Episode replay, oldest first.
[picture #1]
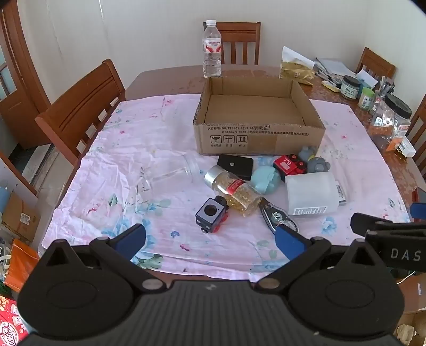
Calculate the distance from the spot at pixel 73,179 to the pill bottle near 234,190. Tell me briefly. Best guess: 36.7 centimetres.
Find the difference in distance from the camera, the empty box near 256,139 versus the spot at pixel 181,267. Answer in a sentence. The empty box near 256,139 sits 9.4 centimetres further back.
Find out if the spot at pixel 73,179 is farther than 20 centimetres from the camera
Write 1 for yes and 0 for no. 1
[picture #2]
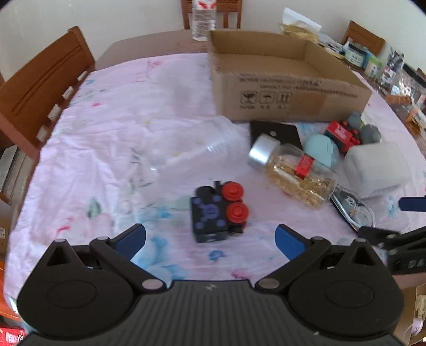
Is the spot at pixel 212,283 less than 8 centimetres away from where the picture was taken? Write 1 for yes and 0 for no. 1
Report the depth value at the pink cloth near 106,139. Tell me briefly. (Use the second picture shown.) Estimated at 24.4 centimetres.
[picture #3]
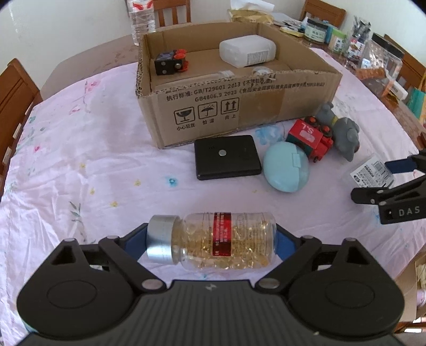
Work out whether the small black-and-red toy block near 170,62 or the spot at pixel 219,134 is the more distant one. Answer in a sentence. The small black-and-red toy block near 170,62 is deeper.
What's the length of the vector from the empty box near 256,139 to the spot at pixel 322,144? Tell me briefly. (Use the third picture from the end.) Somewhere around 18.4 centimetres.
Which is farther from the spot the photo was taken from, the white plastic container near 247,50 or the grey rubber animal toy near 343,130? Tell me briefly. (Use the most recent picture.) Probably the white plastic container.
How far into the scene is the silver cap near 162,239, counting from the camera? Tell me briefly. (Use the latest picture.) Around 12.3 centimetres.
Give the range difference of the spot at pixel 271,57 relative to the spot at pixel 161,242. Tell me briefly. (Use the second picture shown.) by 21.4 centimetres
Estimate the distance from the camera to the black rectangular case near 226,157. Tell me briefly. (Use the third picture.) Roughly 20.6 centimetres from the viewpoint.
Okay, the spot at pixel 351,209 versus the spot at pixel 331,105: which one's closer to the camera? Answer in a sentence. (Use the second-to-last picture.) The spot at pixel 351,209 is in front.
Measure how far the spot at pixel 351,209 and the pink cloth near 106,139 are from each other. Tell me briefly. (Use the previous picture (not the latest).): Approximately 32.2 centimetres.
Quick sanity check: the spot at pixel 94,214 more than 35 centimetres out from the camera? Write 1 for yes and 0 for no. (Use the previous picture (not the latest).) 0
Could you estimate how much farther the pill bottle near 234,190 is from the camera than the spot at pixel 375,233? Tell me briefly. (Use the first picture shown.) 20.8 centimetres farther.
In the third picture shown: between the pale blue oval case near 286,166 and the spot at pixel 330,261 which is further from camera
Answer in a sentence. The pale blue oval case near 286,166 is the farther one.
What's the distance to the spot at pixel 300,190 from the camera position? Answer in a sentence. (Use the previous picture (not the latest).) It's about 17.7 centimetres away.
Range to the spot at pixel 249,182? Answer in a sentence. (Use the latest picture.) The spot at pixel 249,182 sits about 19.9 centimetres away.
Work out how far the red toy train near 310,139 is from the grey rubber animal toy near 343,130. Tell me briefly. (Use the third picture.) Around 5.2 centimetres, point to point.
